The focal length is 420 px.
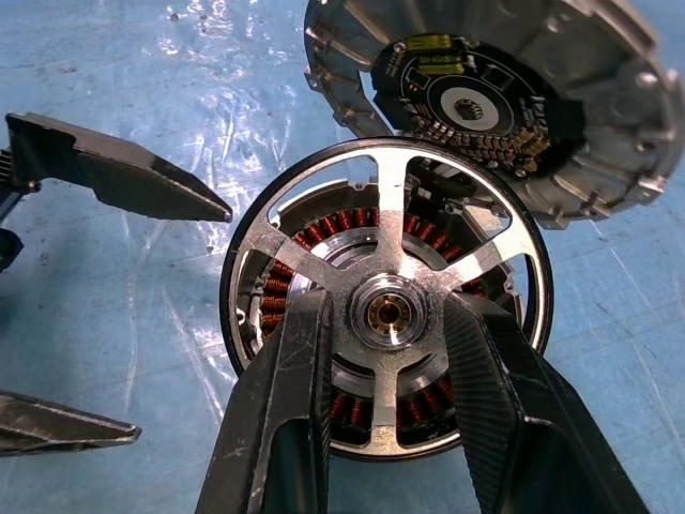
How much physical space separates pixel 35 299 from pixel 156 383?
0.066 meters

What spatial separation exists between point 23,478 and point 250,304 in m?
0.109

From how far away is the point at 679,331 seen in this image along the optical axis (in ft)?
0.606

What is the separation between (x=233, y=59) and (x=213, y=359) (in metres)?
0.184

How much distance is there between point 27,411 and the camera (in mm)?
104

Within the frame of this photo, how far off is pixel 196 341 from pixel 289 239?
0.300ft

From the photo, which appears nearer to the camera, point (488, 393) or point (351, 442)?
point (488, 393)

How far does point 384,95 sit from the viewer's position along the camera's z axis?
12.3 centimetres

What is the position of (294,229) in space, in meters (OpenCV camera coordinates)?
(-0.013, -0.009, 0.131)

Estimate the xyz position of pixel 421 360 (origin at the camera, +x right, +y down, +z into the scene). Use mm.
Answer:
(21, 26, 107)

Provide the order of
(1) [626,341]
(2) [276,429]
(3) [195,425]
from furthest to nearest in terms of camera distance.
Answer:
(1) [626,341] → (3) [195,425] → (2) [276,429]

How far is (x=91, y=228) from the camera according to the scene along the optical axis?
0.631 ft

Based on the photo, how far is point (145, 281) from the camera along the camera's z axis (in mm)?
182

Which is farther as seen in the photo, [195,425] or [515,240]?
[195,425]

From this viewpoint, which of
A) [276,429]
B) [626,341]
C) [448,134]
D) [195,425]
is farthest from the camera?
[626,341]

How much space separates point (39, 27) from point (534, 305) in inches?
12.69

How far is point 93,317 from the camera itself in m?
0.172

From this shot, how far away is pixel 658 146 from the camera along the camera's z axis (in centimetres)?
8.5

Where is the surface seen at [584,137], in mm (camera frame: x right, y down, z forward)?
(57, -28, 96)

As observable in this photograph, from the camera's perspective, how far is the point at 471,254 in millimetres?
98

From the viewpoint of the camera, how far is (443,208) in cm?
12.3

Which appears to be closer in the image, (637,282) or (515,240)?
(515,240)

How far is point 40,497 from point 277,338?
5.08 inches
